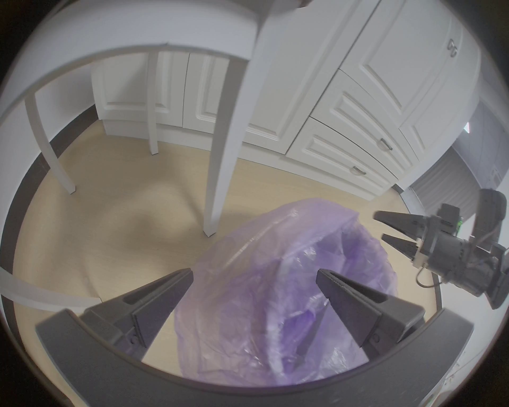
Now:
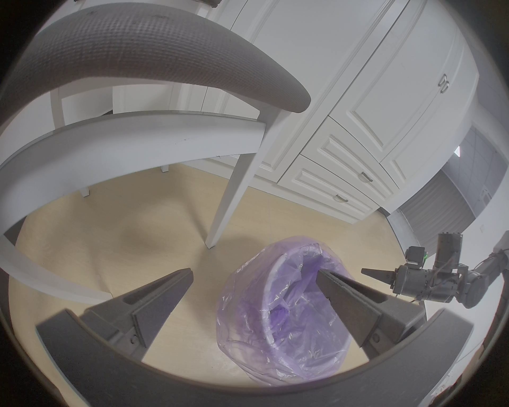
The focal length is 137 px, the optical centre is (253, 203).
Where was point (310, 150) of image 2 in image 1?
[321, 111]
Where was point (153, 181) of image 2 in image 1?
[142, 165]
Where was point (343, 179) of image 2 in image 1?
[361, 147]
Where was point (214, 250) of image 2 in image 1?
[214, 237]
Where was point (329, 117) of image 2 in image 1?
[340, 70]
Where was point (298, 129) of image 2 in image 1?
[305, 86]
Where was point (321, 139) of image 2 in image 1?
[333, 97]
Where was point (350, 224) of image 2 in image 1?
[367, 200]
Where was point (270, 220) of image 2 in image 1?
[280, 198]
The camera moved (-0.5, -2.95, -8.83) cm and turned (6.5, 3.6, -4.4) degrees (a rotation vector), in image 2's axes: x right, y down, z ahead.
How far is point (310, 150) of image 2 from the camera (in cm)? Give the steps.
Match in image 1: (321, 111)
Lens distortion: too large to triangulate
Estimated depth ≈ 50.5 cm
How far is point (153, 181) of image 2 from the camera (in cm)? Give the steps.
Match in image 1: (142, 165)
Lens distortion: too large to triangulate
Estimated depth ≈ 45.8 cm
